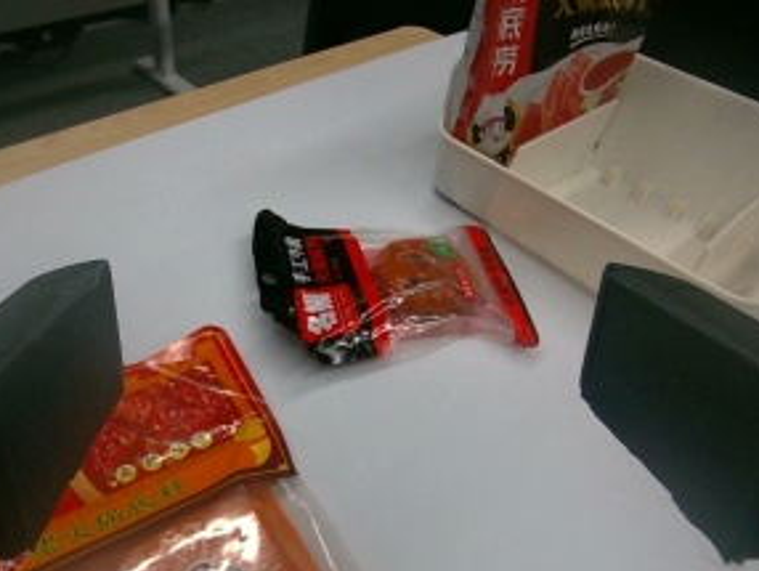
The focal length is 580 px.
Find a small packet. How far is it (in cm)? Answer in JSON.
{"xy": [362, 288], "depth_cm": 32.0}
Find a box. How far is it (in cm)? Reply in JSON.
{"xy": [688, 184], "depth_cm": 40.0}
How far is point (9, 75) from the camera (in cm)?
186.5
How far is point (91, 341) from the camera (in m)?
0.09
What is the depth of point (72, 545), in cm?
21.2
